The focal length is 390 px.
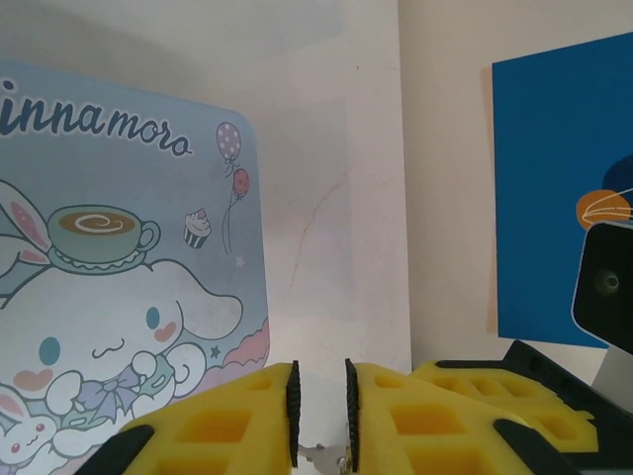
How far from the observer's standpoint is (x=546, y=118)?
550 millimetres

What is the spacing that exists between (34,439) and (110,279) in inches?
1.94

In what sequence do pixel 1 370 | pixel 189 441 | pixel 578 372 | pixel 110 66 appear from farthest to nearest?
pixel 578 372, pixel 110 66, pixel 1 370, pixel 189 441

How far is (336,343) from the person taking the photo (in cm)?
42.0

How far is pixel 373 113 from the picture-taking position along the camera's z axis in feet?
1.678

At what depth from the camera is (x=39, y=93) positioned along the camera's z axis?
0.365ft

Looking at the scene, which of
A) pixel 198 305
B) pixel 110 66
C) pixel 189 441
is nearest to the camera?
pixel 189 441

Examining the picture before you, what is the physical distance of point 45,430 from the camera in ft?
0.370

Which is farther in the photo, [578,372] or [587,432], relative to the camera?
[578,372]

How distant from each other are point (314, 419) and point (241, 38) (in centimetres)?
34.5

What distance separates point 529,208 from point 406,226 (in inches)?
7.34

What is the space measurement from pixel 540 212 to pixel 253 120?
45.9 cm

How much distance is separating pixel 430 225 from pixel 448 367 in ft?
1.737

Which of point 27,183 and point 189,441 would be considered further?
point 27,183

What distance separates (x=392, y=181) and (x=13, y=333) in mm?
509

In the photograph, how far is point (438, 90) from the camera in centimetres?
62.0

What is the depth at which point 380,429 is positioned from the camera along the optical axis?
6.2cm

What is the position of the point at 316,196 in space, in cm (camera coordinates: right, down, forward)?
(0.0, -4.0, 38.8)

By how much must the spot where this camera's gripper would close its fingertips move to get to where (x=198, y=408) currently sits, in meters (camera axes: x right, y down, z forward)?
(-0.023, -0.004, -0.023)

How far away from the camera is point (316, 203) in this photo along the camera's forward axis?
38.7 centimetres

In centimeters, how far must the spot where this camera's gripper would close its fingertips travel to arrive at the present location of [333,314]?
32.5

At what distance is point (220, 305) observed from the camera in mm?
173

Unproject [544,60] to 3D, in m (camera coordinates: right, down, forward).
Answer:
(0.322, -0.249, 0.546)

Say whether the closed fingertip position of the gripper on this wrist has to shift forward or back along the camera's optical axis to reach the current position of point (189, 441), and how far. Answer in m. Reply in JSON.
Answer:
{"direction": "back", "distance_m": 0.033}

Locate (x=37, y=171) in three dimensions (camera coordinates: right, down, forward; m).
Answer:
(-0.081, -0.019, 0.111)

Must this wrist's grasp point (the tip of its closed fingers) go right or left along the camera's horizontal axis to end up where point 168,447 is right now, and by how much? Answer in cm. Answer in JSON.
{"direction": "left", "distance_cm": 2.4}

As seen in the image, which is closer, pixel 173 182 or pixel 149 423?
pixel 149 423
